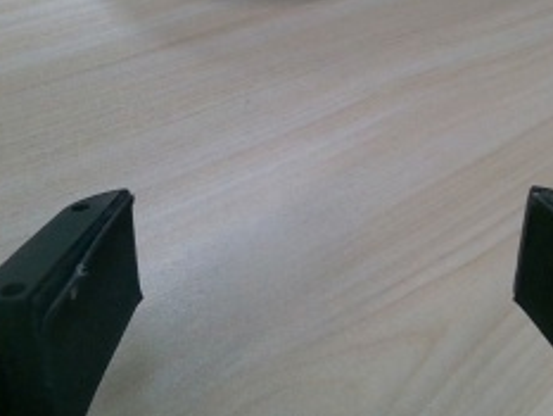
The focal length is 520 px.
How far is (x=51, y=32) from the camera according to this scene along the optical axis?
0.159 metres

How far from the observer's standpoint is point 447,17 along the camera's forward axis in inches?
8.33

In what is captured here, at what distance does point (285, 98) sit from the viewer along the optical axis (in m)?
0.172

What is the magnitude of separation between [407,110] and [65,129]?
0.114 metres

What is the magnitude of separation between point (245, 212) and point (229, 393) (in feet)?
0.162

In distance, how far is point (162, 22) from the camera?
172 millimetres

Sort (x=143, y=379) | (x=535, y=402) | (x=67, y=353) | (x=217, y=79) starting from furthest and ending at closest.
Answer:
(x=217, y=79) → (x=535, y=402) → (x=143, y=379) → (x=67, y=353)

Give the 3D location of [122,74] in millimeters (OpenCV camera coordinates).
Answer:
(-48, -42, 159)

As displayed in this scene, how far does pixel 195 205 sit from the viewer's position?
14.7 centimetres

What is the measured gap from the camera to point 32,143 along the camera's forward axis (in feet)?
0.468

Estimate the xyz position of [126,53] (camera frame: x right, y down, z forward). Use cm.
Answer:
(-4.8, -5.0, 16.3)

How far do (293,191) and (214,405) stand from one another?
0.064m

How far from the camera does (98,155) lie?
0.479 feet

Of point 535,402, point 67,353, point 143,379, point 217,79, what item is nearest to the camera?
point 67,353

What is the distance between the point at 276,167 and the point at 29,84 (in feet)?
0.253

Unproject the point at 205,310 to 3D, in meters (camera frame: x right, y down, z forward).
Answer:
(-0.019, 0.026, 0.136)

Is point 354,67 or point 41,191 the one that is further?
point 354,67

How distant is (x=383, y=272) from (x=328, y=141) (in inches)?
1.80

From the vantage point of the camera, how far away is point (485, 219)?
171 millimetres

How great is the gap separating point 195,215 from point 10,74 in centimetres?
6.9

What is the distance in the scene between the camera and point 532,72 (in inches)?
8.29

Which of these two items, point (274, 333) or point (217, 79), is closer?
point (274, 333)

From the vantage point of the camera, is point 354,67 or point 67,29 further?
point 354,67
